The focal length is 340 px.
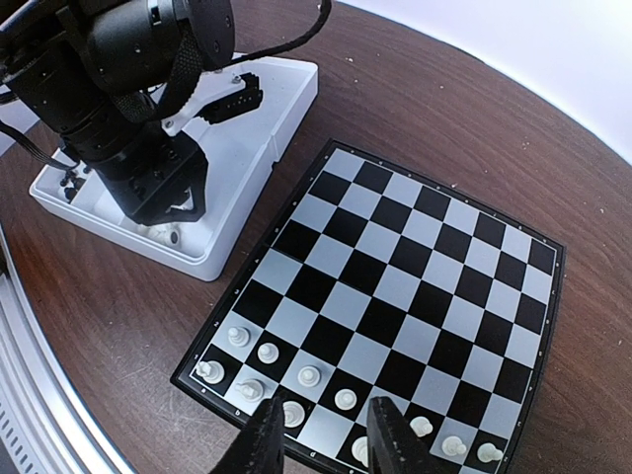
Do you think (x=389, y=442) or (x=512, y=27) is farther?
(x=512, y=27)

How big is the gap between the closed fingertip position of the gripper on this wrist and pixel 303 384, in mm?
152

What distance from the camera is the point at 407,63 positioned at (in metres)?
0.450

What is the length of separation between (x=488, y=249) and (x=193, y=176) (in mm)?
259

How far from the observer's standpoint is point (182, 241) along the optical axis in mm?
300

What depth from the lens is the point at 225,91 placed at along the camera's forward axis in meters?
0.221

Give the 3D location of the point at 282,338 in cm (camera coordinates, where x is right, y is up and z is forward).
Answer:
(-2.9, -8.0, 24.9)

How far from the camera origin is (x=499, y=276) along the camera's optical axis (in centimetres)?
27.3

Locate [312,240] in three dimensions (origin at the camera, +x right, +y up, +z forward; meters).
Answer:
(-0.007, -0.005, 0.290)

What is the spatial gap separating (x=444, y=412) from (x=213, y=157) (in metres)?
0.334

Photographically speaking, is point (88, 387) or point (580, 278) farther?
point (580, 278)

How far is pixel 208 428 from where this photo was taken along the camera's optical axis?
227mm

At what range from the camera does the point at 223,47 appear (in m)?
0.135

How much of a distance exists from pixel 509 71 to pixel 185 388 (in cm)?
62.3

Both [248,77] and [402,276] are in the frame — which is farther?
[402,276]

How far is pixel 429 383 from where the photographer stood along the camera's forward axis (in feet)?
0.759

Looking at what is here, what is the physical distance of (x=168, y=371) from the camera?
248 mm

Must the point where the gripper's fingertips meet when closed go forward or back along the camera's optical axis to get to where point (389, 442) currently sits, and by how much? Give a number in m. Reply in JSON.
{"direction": "back", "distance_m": 0.024}

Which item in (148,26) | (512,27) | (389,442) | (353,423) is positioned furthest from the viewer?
(512,27)

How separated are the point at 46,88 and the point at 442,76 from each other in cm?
47.9

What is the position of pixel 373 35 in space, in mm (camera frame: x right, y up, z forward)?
(88, 333, 490)

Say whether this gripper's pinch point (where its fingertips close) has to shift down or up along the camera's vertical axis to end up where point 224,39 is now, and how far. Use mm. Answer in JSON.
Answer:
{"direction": "up", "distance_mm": 147}

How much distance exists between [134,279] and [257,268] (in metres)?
0.126

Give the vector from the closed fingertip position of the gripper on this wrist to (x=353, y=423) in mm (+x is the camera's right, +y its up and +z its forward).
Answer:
(22, -84, 126)

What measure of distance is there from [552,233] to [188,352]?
0.384 m

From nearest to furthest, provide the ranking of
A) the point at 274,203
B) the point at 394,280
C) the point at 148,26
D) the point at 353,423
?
the point at 148,26 < the point at 353,423 < the point at 394,280 < the point at 274,203

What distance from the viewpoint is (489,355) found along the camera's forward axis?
0.787 ft
